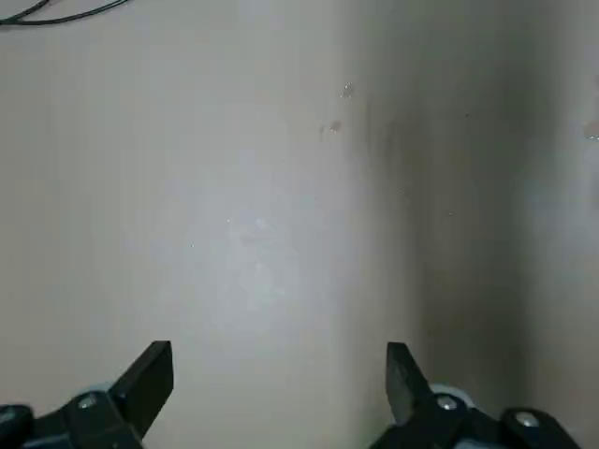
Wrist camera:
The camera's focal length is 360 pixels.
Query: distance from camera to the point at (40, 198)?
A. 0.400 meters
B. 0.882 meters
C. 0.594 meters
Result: C. 0.594 meters
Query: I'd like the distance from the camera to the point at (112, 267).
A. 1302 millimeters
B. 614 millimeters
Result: B. 614 millimeters
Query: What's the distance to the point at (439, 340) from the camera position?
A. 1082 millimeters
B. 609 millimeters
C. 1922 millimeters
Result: B. 609 millimeters
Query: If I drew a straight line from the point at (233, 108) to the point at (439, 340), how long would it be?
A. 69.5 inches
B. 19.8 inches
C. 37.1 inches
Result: B. 19.8 inches
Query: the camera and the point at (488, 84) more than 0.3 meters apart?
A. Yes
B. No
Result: A. Yes
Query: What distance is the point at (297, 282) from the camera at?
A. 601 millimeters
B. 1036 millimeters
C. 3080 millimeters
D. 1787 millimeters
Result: A. 601 millimeters
